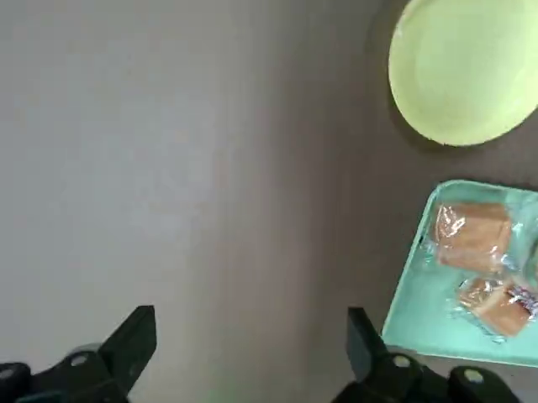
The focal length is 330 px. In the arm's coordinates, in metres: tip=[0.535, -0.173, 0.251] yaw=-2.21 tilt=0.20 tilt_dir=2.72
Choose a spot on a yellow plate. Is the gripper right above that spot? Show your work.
Yellow plate: pixel (464, 54)
Where the gripper would land: (257, 181)
Offset right in the image ≈ 0.228 m
Offset up in the image ≈ 0.141 m
Image right, in the arm's axes = (cos(yaw), sin(yaw)) = (cos(-2.21), sin(-2.21)) = (-0.597, -0.803)
Image up, in the arm's axes = (-sin(yaw), cos(yaw)) = (0.803, -0.597)
Move = offset right × image right + offset up × image up = 0.228 × (-0.597, -0.803) + 0.141 × (0.803, -0.597) = (-0.023, -0.267) m
New position = tip + move = (0.535, -0.173) + (-0.023, -0.267) = (0.512, -0.440) m
Distance to move = √((-0.023)² + (-0.267)²) = 0.268 m
Lined up (within 0.02 m)? 0.268 ≥ 0.02, so no
